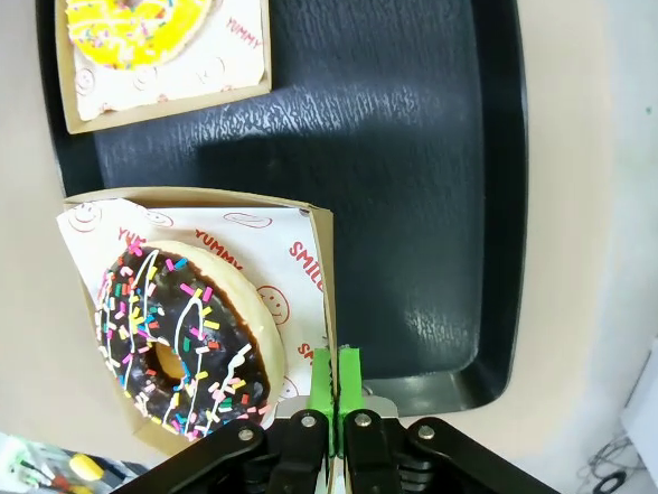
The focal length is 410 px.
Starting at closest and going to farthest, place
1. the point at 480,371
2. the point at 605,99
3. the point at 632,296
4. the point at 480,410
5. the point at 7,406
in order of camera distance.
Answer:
the point at 605,99 < the point at 480,371 < the point at 480,410 < the point at 7,406 < the point at 632,296

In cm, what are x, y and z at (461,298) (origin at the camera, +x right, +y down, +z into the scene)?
(9.1, 3.5, 26.6)

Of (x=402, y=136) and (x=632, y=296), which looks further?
(x=632, y=296)

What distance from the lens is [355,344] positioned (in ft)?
0.931

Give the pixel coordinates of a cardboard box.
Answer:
(319, 226)

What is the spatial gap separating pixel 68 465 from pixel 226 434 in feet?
2.572

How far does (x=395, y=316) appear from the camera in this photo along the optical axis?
0.898ft

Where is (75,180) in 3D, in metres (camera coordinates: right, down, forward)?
(-0.170, -0.046, 0.233)

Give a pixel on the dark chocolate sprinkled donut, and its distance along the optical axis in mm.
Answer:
(184,337), 142 mm

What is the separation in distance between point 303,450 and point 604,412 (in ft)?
6.221

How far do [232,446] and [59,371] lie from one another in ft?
1.152

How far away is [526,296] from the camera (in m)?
0.265

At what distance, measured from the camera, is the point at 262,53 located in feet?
0.682

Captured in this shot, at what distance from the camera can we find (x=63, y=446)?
381 millimetres

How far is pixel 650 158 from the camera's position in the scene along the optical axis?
0.959 meters

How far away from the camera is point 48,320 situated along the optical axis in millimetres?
306

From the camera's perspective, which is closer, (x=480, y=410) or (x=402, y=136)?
(x=402, y=136)

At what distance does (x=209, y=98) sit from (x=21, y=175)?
0.189 m

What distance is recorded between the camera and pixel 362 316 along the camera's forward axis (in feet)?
0.901
